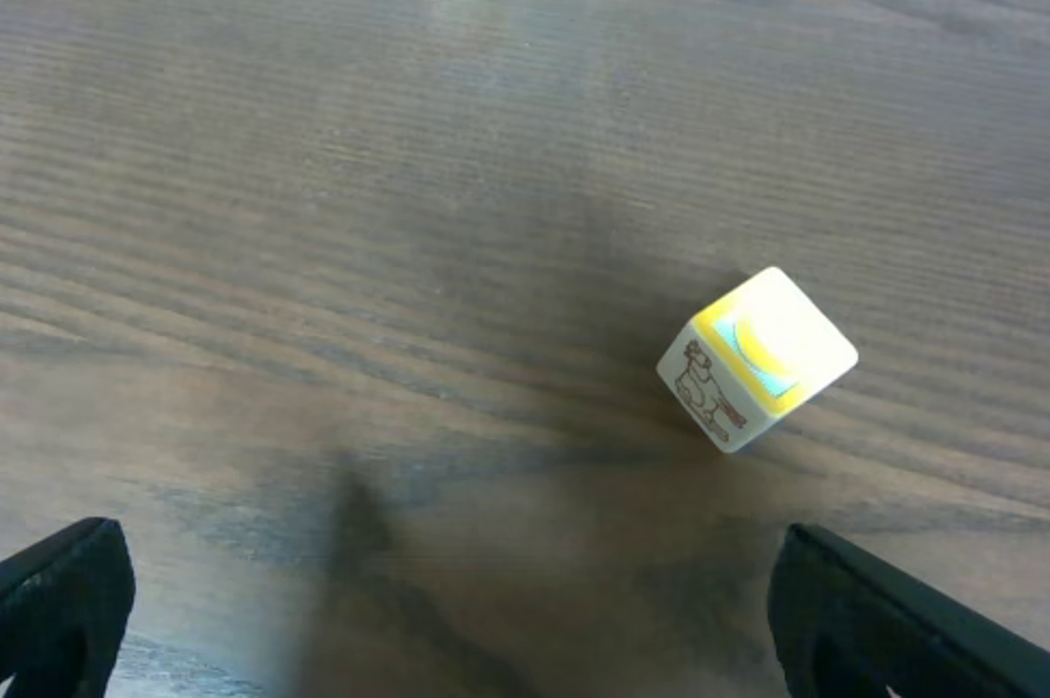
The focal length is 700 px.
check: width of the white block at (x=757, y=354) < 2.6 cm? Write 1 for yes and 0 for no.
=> 0
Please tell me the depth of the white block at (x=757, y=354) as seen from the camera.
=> Roughly 16.2 cm.
